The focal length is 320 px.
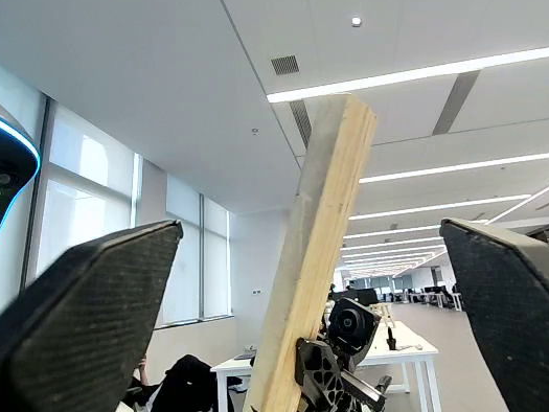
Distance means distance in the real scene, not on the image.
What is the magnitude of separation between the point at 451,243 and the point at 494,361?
32mm

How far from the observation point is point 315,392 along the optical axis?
0.262 meters

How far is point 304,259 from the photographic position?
8.96 inches

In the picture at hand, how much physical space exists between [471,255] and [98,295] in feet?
0.281

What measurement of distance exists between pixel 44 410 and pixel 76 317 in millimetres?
15

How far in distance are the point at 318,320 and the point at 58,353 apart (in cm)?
21.8

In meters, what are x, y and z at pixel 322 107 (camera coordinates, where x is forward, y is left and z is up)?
(0.237, -0.036, 0.074)

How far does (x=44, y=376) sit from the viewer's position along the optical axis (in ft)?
0.184

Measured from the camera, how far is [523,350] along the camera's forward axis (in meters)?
0.056

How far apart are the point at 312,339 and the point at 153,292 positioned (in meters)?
0.195

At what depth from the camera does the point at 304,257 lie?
8.95 inches

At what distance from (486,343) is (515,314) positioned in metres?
0.017

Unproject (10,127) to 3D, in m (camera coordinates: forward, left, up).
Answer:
(0.229, 0.173, 0.052)

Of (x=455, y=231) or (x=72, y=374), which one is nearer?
(x=72, y=374)

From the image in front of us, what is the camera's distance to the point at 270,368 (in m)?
0.237

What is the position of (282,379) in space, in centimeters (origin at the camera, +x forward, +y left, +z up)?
(24.1, -0.7, -13.2)

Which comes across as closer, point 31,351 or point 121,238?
point 31,351

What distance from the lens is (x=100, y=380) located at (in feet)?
0.223

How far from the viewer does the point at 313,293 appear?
239 millimetres

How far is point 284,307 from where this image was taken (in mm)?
235
